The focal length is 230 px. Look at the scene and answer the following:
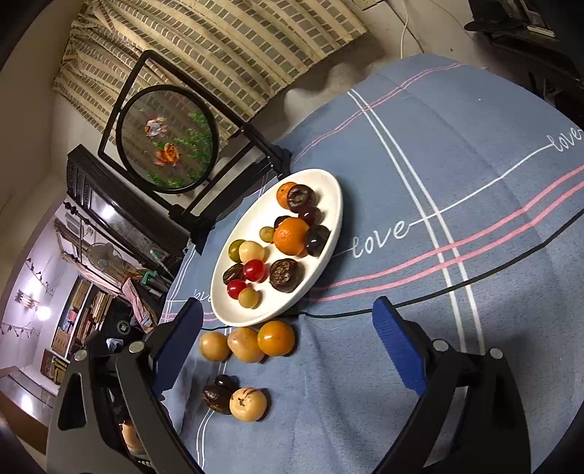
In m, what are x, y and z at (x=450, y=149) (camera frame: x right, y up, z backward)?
(0.170, 0.093, -0.178)

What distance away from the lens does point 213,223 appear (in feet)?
2.16

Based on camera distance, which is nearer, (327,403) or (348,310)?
(327,403)

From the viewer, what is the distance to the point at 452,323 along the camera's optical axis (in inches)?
4.49

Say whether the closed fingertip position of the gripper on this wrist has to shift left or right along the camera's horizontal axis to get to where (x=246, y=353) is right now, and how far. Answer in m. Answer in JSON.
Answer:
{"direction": "left", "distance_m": 0.047}

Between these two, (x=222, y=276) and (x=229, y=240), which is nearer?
(x=222, y=276)

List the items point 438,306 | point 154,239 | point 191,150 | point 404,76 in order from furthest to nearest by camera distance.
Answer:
point 154,239 → point 191,150 → point 404,76 → point 438,306

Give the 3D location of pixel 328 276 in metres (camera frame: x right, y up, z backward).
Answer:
(0.041, -0.041, -0.234)

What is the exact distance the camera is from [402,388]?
115 millimetres

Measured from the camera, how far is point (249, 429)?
0.17 meters

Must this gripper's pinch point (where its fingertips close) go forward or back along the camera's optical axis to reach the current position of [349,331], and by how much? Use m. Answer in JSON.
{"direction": "forward", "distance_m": 0.049}

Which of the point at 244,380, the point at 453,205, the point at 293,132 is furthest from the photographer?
the point at 293,132

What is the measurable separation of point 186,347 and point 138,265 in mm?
2381

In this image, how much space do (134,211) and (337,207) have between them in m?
1.69

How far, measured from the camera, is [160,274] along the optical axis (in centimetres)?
179.8

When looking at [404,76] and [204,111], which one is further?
[204,111]

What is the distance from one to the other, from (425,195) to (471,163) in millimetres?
62

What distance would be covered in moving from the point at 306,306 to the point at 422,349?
172 millimetres

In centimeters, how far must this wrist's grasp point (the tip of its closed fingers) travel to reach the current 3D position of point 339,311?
8.9

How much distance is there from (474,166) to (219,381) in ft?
1.19

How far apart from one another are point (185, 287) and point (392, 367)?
1.751 ft

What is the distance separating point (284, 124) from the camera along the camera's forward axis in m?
1.02

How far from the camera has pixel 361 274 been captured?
20.3cm

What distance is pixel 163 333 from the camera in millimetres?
78

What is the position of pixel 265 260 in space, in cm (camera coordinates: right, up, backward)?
(-3.5, -3.4, -33.2)

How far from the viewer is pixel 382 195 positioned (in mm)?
229

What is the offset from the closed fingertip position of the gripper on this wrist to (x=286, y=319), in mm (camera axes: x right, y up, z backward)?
(-5, -55, -112)
